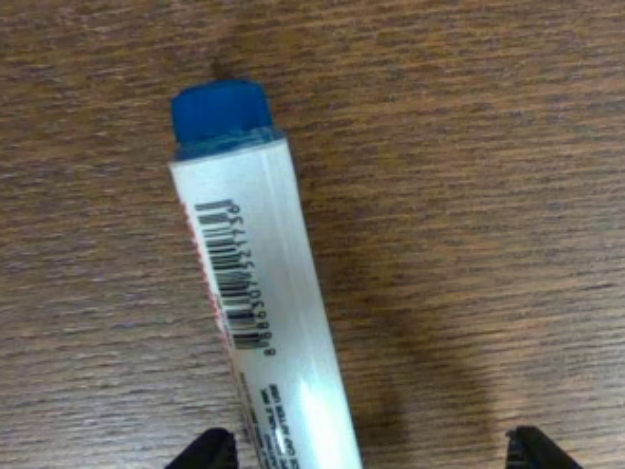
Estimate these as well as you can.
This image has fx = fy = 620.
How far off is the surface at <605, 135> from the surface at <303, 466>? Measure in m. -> around 0.065 meters
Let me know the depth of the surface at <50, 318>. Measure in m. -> around 0.105 meters
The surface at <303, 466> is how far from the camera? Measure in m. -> around 0.088 meters
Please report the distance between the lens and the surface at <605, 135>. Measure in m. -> around 0.087 meters
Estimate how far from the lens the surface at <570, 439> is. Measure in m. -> around 0.099 meters
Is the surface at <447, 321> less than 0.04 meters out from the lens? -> no
